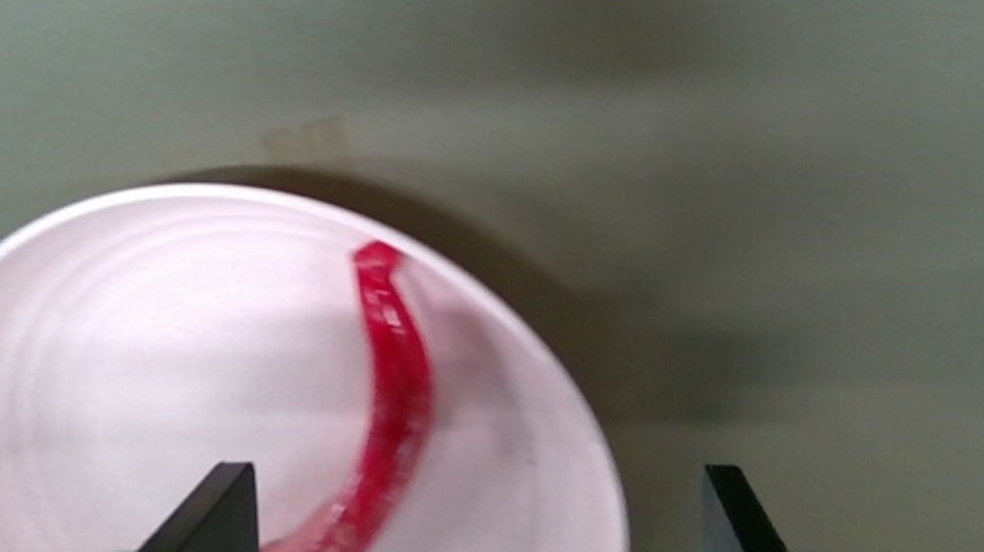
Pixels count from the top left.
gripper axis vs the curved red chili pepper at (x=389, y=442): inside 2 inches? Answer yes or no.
yes
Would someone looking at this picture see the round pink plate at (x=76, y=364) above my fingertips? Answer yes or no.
yes
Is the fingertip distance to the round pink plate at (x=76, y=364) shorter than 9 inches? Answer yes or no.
yes
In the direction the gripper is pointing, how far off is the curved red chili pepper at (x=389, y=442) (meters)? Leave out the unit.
0.043
